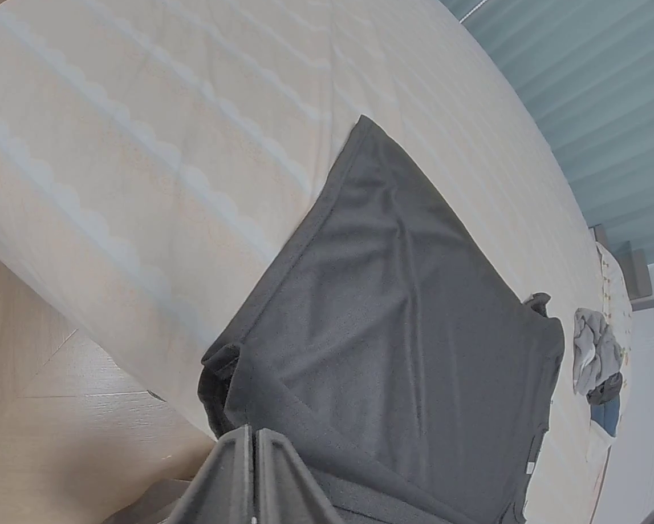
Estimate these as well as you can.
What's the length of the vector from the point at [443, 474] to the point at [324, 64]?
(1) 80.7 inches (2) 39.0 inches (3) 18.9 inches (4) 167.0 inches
3
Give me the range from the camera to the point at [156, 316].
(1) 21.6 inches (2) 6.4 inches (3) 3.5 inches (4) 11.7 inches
2
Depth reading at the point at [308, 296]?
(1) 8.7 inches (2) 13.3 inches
1
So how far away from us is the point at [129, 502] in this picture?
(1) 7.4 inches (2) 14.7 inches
2
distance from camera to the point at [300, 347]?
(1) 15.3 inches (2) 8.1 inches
2
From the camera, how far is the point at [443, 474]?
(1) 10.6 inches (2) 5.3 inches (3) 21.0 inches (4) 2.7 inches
1
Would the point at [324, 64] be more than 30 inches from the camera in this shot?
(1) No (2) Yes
1
